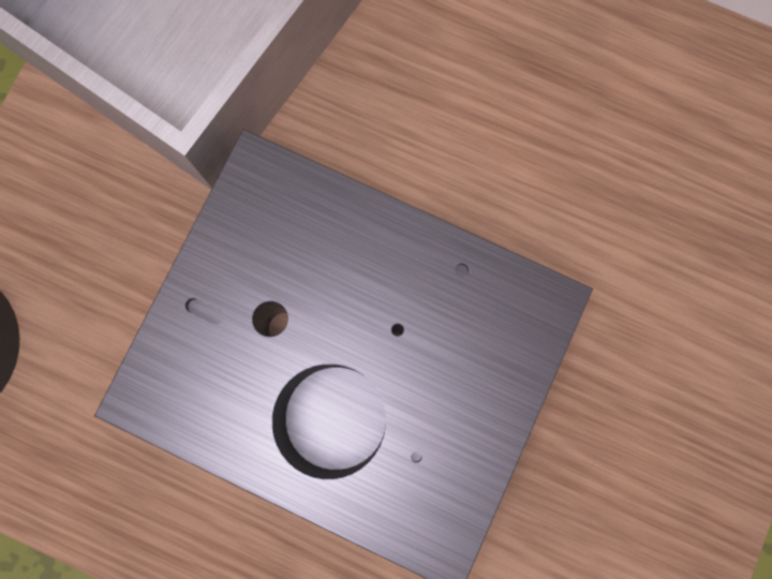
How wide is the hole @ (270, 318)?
1.4 cm

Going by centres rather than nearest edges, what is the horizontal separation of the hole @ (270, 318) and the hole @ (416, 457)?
7.7 cm

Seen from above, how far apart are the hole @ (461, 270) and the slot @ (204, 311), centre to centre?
10.1 cm

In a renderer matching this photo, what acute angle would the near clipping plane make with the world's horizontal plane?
8°

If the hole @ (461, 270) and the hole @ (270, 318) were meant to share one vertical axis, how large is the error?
7.7 cm

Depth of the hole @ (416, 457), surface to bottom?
0.6 cm

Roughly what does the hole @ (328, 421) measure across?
4.4 cm

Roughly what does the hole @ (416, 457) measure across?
0.4 cm

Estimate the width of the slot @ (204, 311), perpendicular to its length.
0.6 cm

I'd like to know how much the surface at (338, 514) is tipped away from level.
0°

